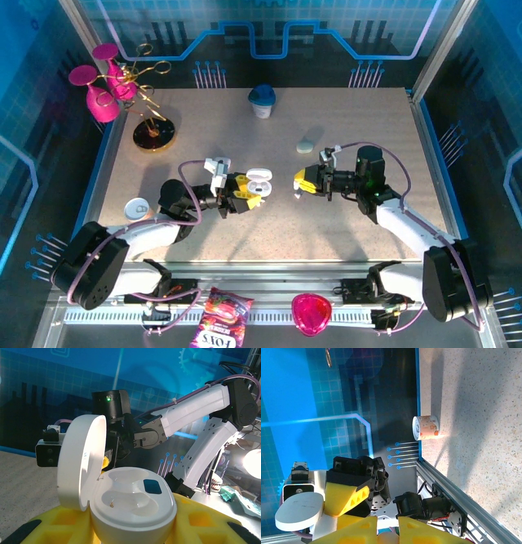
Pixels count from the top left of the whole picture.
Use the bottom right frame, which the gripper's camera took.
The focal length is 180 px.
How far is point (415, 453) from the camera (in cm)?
81.7
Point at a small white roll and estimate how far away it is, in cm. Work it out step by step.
Location: (425, 427)
Endpoints: (424, 416), (426, 439)
Apparent size = sqrt((426 - 424)^2 + (439 - 416)^2) = 23 px
True size ≈ 7.0 cm
Distance from the camera = focal length * true size / apparent size = 180 * 7.0 / 23 = 54.8 cm
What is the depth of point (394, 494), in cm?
85.7
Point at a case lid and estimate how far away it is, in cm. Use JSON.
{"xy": [299, 507], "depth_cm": 17.0}
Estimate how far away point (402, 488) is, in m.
0.854
